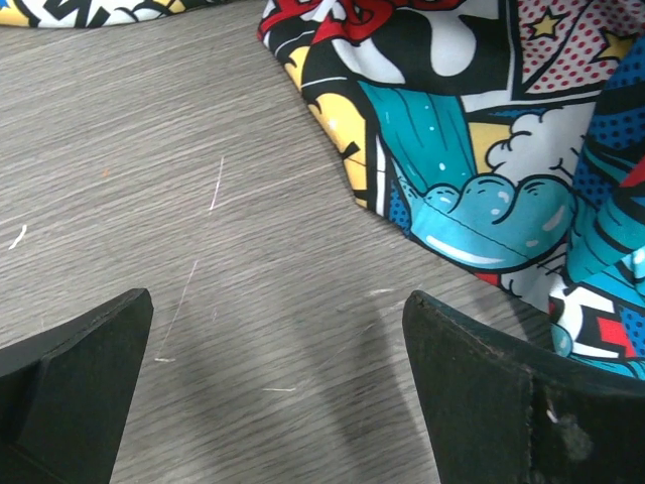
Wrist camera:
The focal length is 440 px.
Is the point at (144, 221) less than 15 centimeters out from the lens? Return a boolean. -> False
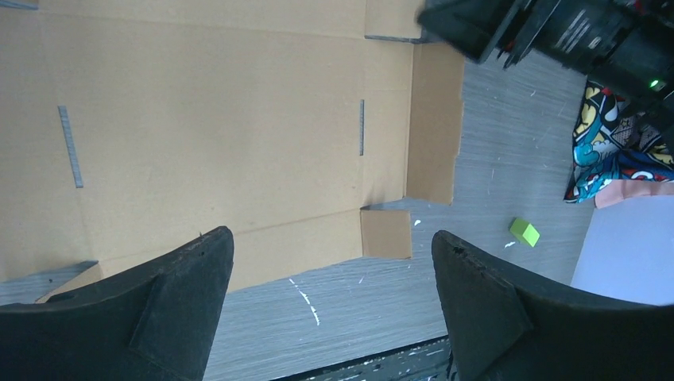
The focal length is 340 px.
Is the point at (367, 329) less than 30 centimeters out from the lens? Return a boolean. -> False
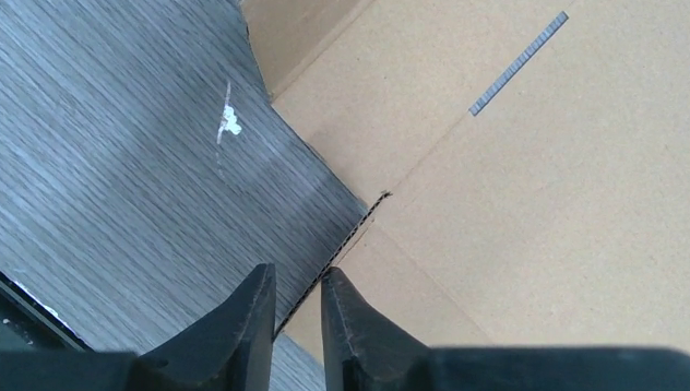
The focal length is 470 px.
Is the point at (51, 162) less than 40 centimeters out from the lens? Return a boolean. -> True
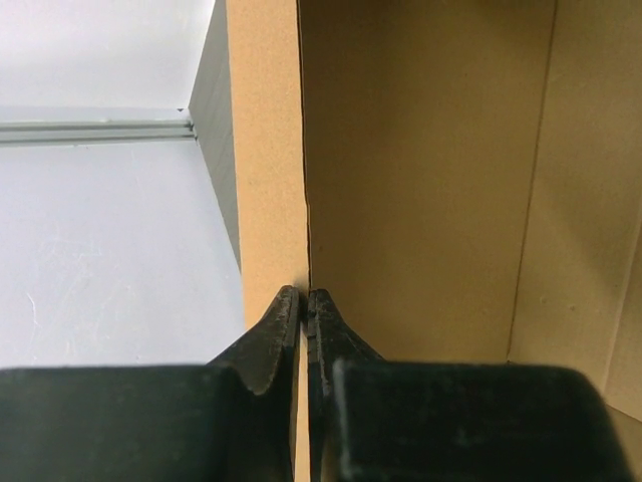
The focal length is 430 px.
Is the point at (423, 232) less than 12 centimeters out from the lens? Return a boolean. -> False
